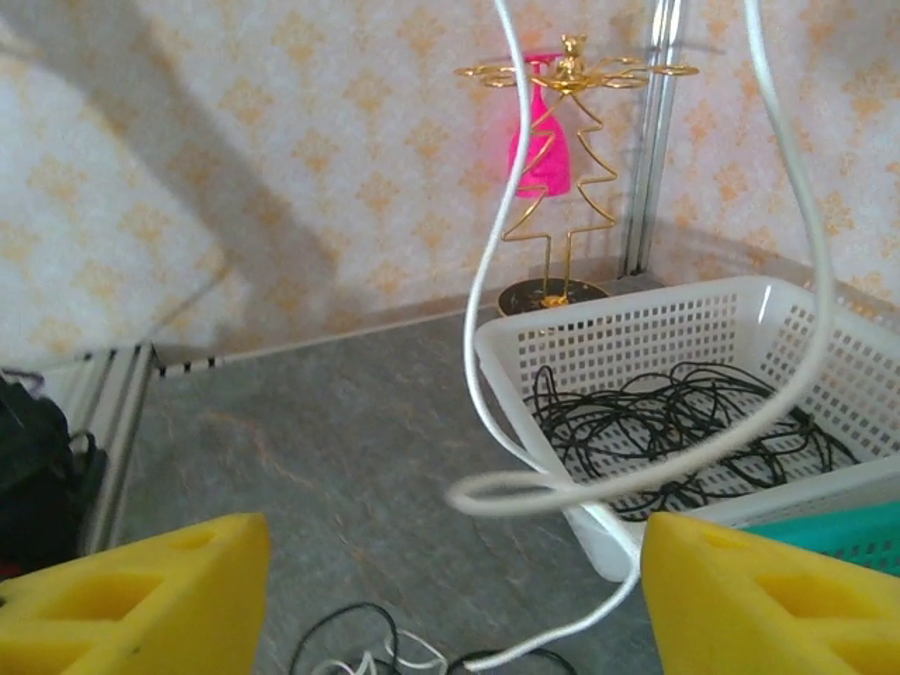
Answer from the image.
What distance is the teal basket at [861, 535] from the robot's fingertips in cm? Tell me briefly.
Looks like 32.9 centimeters.
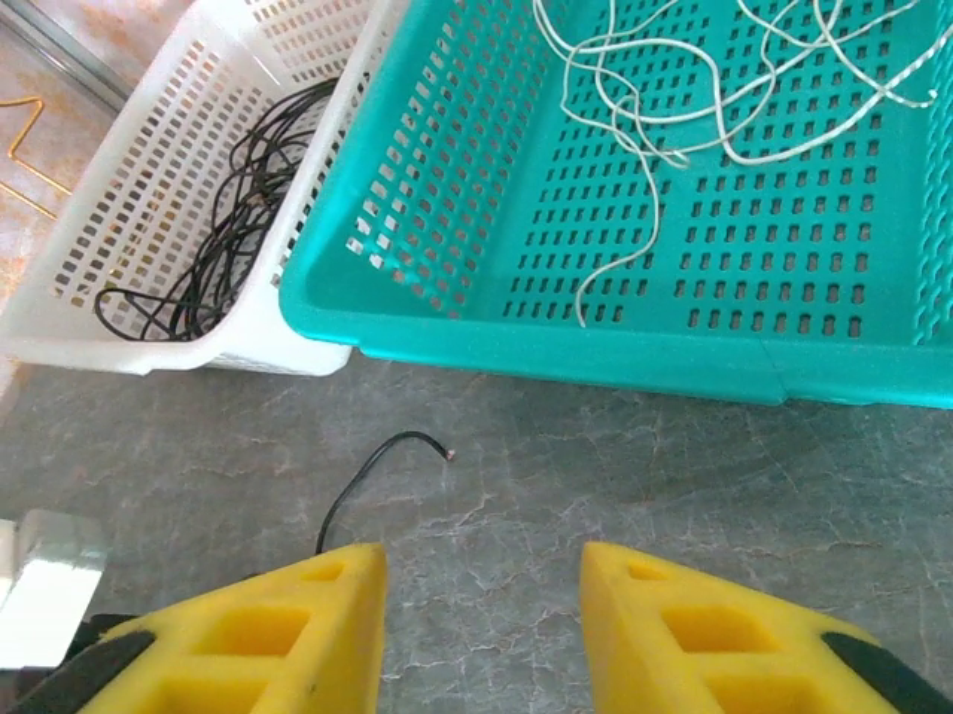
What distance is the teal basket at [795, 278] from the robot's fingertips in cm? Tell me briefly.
Looks like 21.8 centimeters.
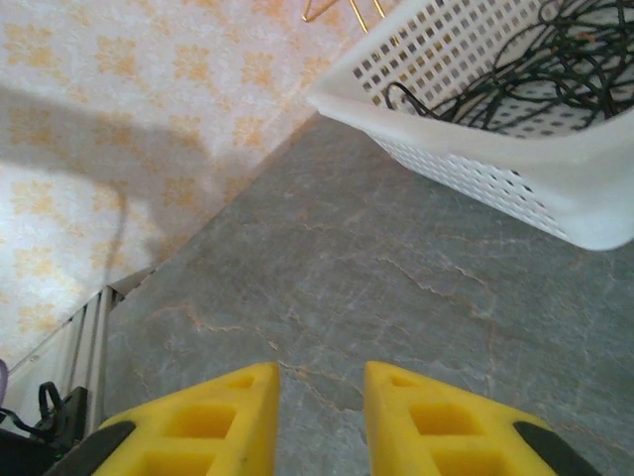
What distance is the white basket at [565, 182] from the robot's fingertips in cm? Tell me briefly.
Looks like 12.1 centimeters.
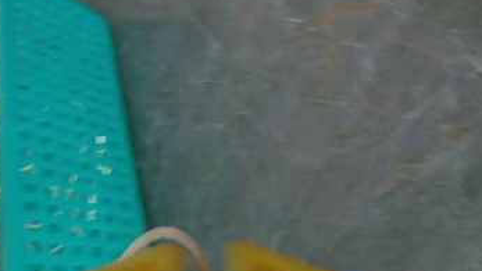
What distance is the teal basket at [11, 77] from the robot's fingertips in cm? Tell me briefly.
Looks like 24.3 centimeters.
